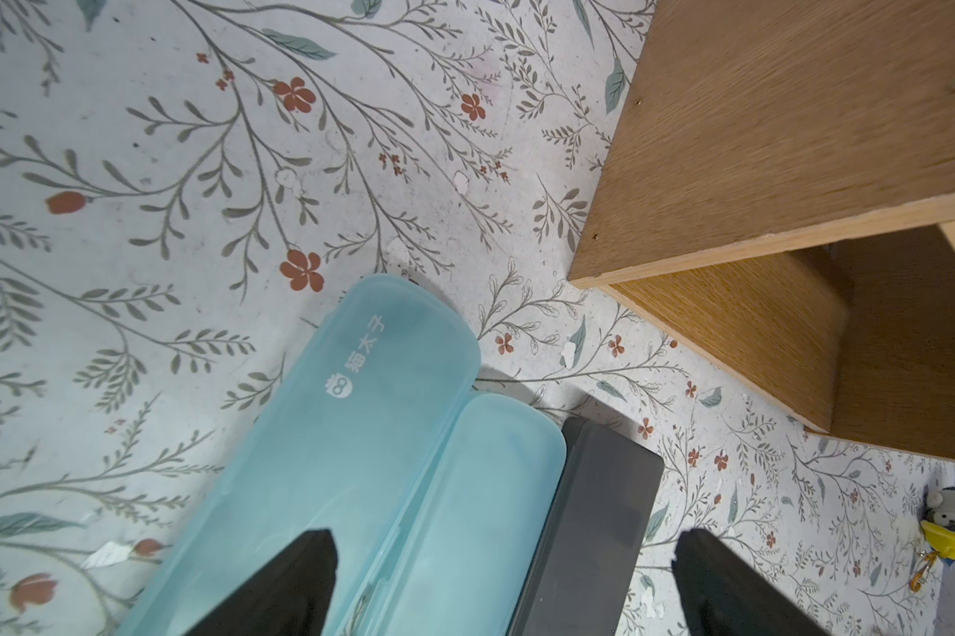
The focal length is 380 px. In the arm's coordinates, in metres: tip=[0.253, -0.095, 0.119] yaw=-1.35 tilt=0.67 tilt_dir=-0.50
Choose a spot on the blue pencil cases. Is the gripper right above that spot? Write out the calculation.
Blue pencil cases: at (375, 422)
Spot straight below the gripper: (416, 446)
Gap right in the picture ≈ -0.019 m
Gap up in the picture ≈ 0.013 m
Picture right, in the arm's axes = (cos(yaw), sin(yaw)) = (cos(-1.35), sin(-1.35)) = (0.219, -0.976)
Picture up, in the arm's axes = (-sin(yaw), cos(yaw)) = (0.976, 0.219)
Move = gap right × picture right + gap up × picture up = -0.019 × (0.219, -0.976) + 0.013 × (0.976, 0.219) = (0.009, 0.021) m
New position = tip + move = (0.253, -0.095) + (0.009, 0.021) = (0.262, -0.074) m
Distance to move = √(0.009² + 0.021²) = 0.023 m
Lined up (within 0.02 m)? 0.023 ≥ 0.02, so no
